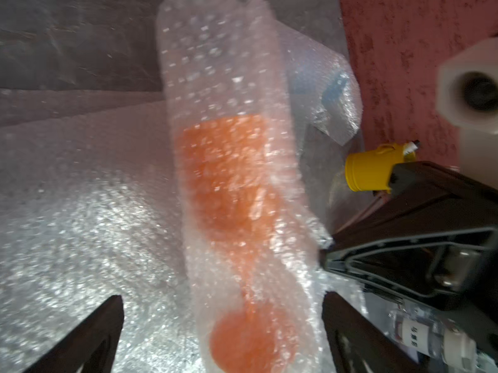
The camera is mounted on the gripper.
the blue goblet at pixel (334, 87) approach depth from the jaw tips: 0.37 metres.
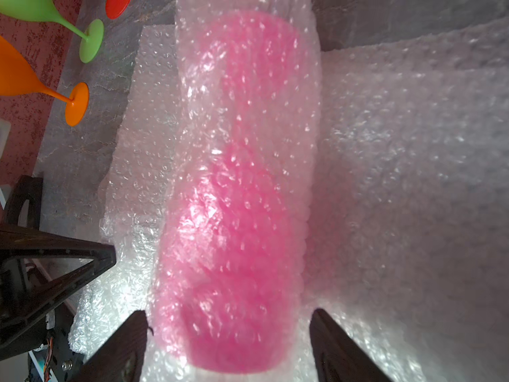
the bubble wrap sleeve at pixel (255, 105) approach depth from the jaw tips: 0.05 metres.
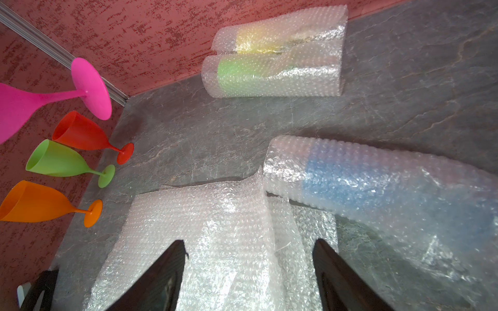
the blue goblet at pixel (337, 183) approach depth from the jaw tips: 0.11 metres.
